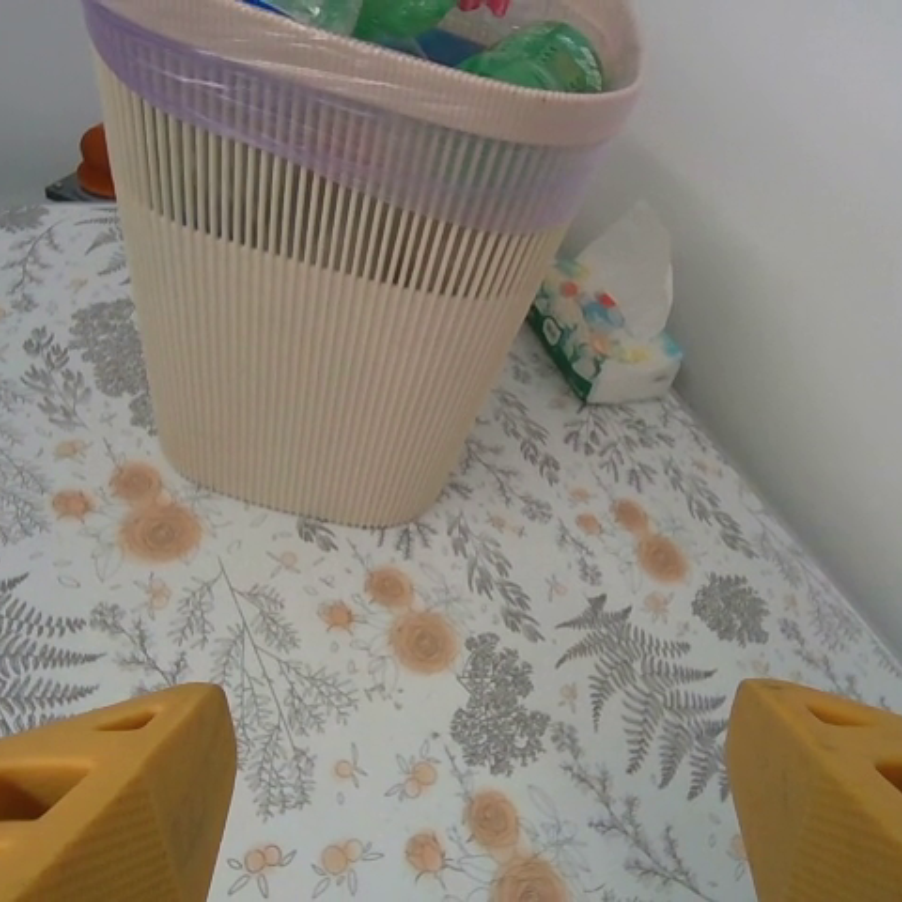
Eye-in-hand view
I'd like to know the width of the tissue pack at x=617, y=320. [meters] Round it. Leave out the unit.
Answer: 0.12
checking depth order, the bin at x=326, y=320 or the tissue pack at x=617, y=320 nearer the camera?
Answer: bin
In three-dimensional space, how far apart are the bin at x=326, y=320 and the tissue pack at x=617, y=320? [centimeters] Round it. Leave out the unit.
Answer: 35
